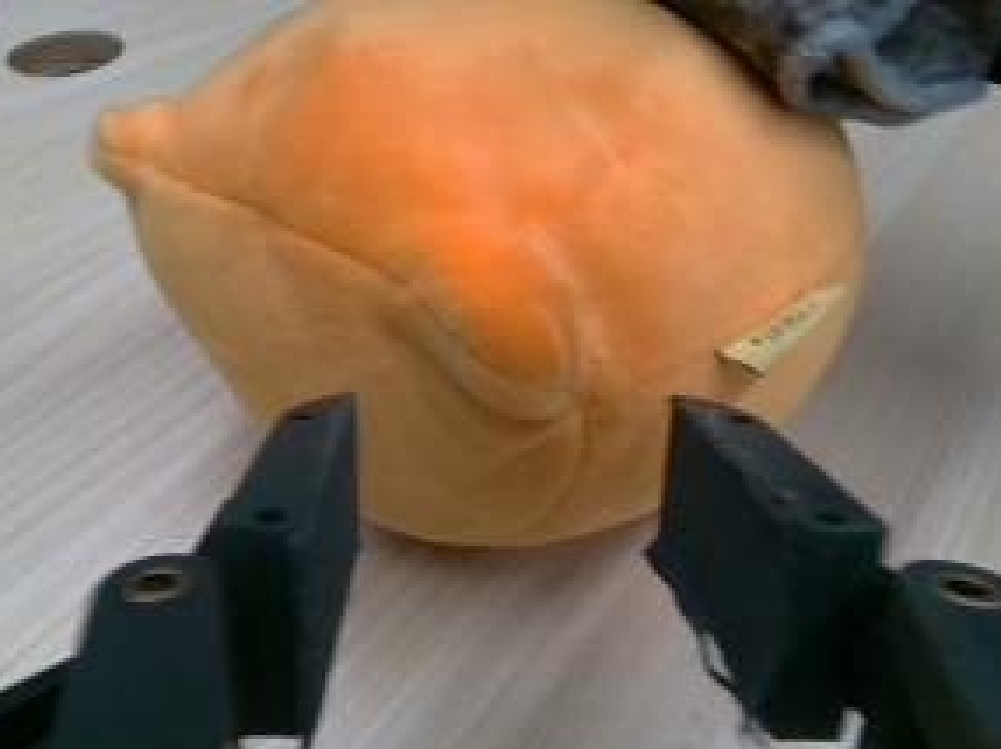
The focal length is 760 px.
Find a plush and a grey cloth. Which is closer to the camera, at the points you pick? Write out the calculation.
Plush: pixel (481, 201), depth ≈ 11.7 cm
Grey cloth: pixel (883, 61), depth ≈ 13.9 cm
Compare the depths: 11.7 < 13.9
Answer: plush
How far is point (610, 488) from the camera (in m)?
0.120
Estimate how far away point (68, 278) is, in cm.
22.9
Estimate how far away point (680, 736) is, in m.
0.143
